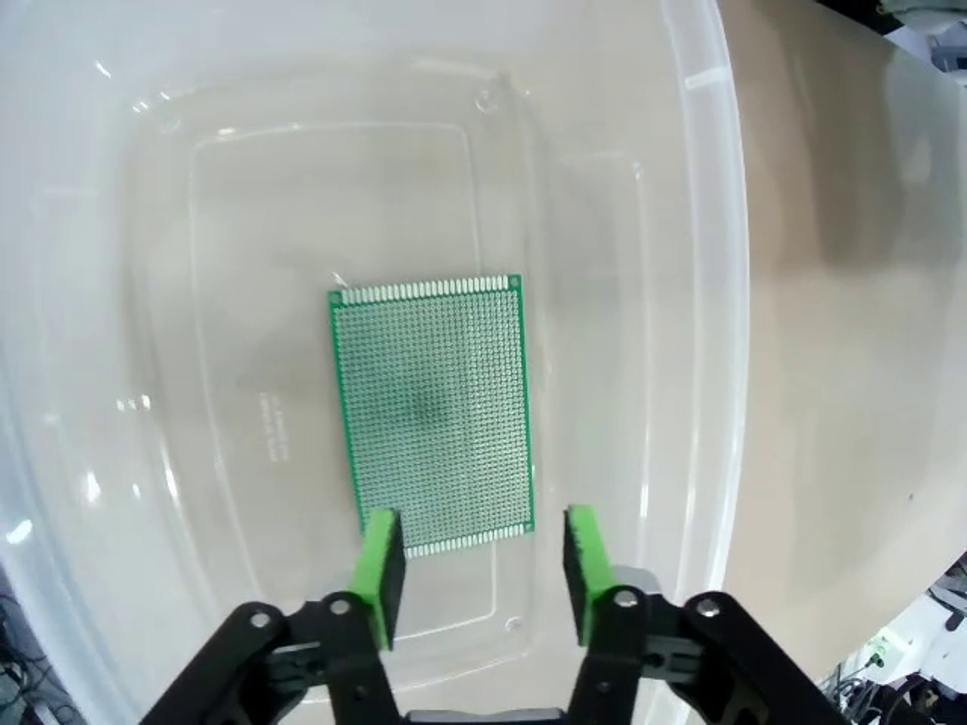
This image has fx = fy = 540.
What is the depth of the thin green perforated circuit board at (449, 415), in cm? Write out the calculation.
True size ≈ 7.8 cm
Opposite edges: (345, 425), (527, 409)
Apparent size = √((527 - 345)² + (425 - 409)²) = 183 px
Distance from the camera = focal length · true size / apparent size = 540 · 7.8 / 183 = 23.0 cm
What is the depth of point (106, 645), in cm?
19.7
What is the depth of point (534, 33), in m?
0.21
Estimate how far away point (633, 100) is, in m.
0.23
